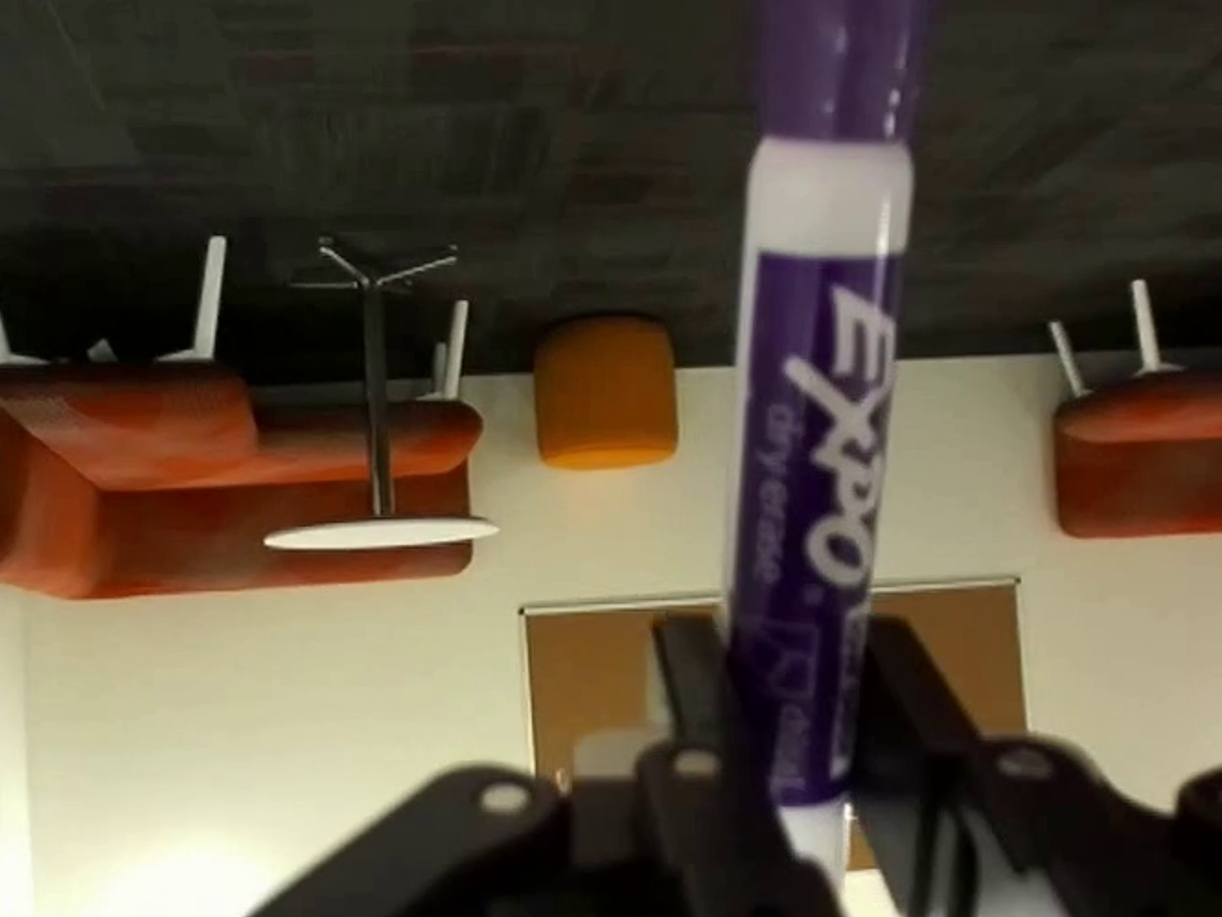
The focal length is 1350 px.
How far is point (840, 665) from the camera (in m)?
0.147
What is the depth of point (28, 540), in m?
3.580
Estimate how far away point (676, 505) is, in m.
4.758
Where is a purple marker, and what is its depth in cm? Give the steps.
Location: (803, 441)
Edge pixels: (739, 376), (892, 384)
Span in pixels = sqrt((892 - 739)^2 + (384 - 376)^2) = 153 px
True span ≈ 1.5 cm
Distance = focal length * true span / span in pixels = 1350 * 1.5 / 153 = 13.2 cm
